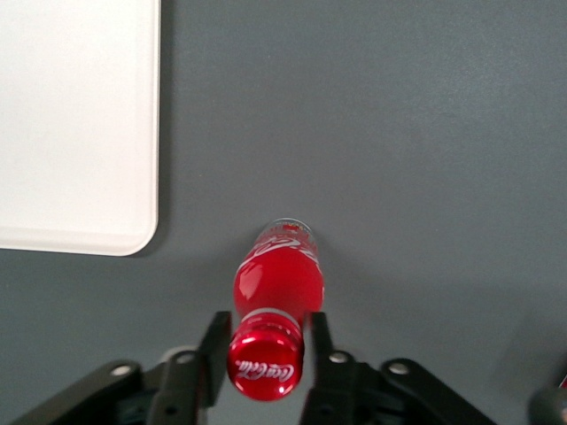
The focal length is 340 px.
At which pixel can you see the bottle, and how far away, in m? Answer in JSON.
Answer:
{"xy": [279, 279], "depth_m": 0.170}

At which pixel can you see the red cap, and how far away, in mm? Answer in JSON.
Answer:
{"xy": [267, 365], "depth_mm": 121}

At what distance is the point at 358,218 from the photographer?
11.51 inches

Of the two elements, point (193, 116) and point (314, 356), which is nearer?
point (314, 356)

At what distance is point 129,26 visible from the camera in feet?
0.895

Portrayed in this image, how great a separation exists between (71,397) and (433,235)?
0.276 meters

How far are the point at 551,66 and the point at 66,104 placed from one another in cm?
39.9

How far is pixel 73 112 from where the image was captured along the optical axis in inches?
11.11

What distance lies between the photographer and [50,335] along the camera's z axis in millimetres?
308

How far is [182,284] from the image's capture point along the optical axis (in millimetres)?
301

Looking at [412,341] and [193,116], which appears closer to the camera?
[193,116]

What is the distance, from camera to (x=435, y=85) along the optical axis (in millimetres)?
277

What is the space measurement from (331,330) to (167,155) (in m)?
0.209

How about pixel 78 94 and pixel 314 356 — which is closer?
pixel 314 356

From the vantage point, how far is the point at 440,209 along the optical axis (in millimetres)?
290

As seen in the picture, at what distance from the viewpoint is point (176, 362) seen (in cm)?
10.6

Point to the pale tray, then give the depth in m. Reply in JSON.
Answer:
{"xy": [81, 124], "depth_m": 0.284}

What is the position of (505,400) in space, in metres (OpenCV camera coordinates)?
(0.201, 0.173, 0.312)

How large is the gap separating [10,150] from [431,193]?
359mm

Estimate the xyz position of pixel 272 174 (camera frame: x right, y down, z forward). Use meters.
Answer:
(-0.013, -0.032, 0.288)
